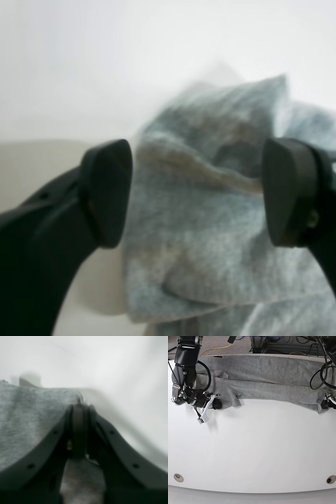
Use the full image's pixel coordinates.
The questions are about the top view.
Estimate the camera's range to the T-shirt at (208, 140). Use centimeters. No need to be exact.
approx. 12 centimeters
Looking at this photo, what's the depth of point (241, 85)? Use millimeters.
approx. 129 millimeters
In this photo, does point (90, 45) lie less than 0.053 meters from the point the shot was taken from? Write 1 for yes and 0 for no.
0
